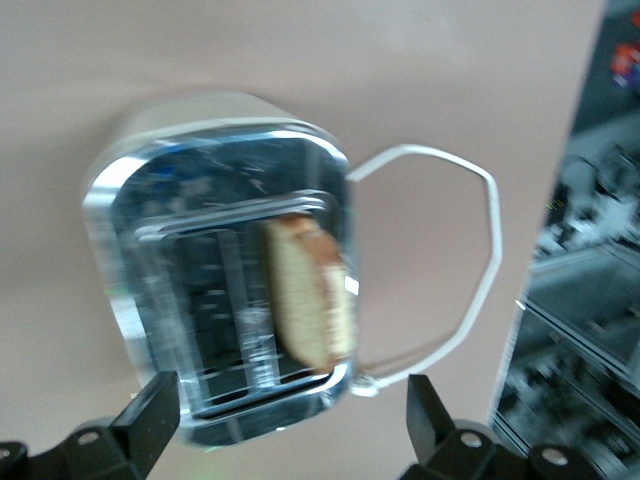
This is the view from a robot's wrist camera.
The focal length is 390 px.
the toaster @ (199,300) camera depth = 25 cm
measured depth of the bread @ (309,295) = 24 cm
pixel (391,200) distance from viewpoint = 49 cm
pixel (584,154)/pixel (390,240) closer to camera = Pixel (390,240)
deeper of pixel (131,78) and pixel (468,139) = Pixel (468,139)
distance camera to pixel (10,256) = 36 cm
